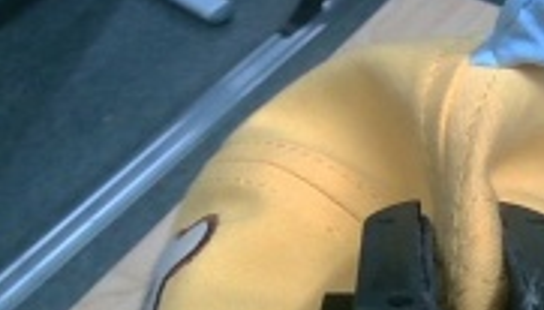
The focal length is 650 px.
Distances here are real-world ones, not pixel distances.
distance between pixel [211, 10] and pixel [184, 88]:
21.0 centimetres
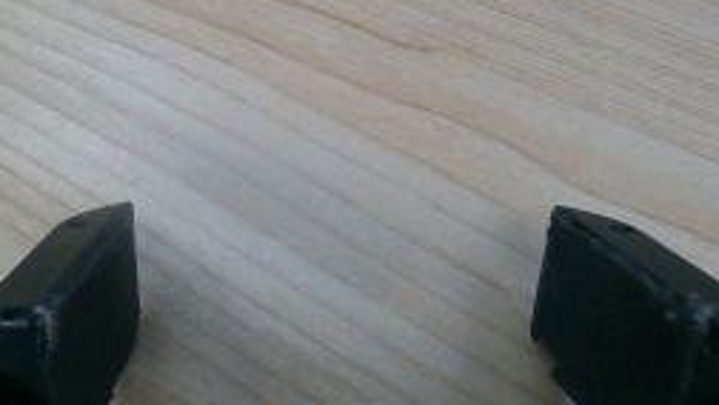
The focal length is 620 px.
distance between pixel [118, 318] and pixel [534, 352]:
7.5 centimetres
